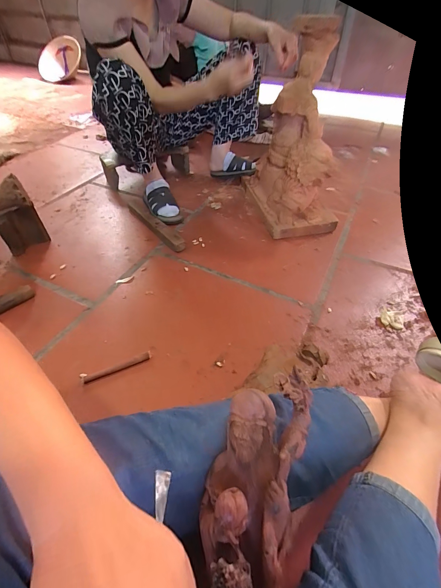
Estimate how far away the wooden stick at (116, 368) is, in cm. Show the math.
Edges: (81, 380), (151, 355)
Actual size: about 15.9 cm
Size in pixels = sqrt((151 - 81)^2 + (380 - 355)^2) = 74 px
Focal length: about 290 px
Depth = focal length * actual size / size in pixels = 290 * 15.9 / 74 = 62.3 cm
